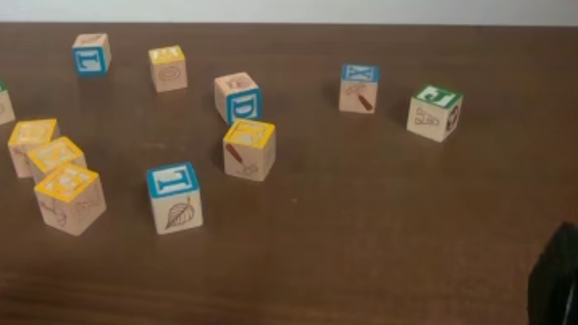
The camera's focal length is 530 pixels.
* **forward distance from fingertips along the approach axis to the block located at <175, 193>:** 19.6 cm
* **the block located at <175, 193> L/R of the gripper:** Left
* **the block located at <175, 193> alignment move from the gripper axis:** Left 3.7 cm, down 12.3 cm
